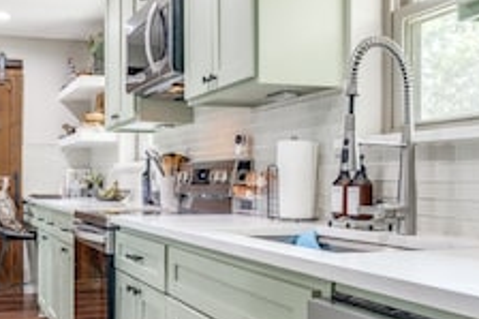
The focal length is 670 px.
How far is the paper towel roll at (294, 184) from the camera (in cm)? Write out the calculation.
Endpoints: (296, 138), (296, 220)
Actual size: about 30.3 cm
Size in the image = 220 - 138 = 82 px
Distance = focal length * actual size / size in the image = 670 * 30.3 / 82 = 247.6 cm
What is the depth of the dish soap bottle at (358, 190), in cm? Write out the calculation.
Endpoints: (359, 156), (359, 217)
Actual size: about 18.2 cm
Size in the image = 217 - 156 = 61 px
Distance = focal length * actual size / size in the image = 670 * 18.2 / 61 = 199.9 cm
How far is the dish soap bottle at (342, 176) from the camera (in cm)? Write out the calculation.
Endpoints: (346, 135), (338, 217)
Actual size: about 24.8 cm
Size in the image = sqrt((346 - 338)^2 + (217 - 135)^2) = 82 px
Distance = focal length * actual size / size in the image = 670 * 24.8 / 82 = 202.6 cm
